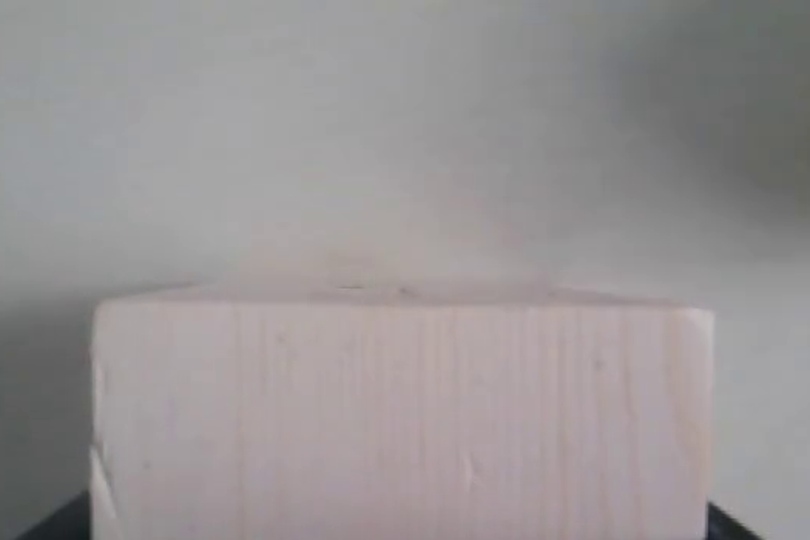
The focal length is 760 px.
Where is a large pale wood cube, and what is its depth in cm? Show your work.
Pixel: (397, 513)
Edges: (94, 512), (704, 512)
Span in pixels = 704 − 94 = 610 px
Actual span ≈ 6.8 cm
Depth = focal length × actual span / span in pixels = 760 × 6.8 / 610 = 8.5 cm
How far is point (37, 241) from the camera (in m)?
0.168
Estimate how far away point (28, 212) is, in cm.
16.6
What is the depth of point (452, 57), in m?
0.162
